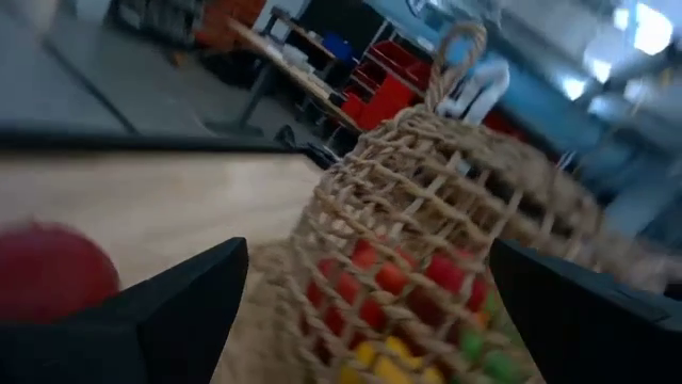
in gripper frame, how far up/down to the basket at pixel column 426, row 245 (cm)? 4 down
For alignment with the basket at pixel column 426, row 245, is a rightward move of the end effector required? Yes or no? yes
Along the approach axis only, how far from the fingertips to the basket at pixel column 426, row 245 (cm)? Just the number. 9
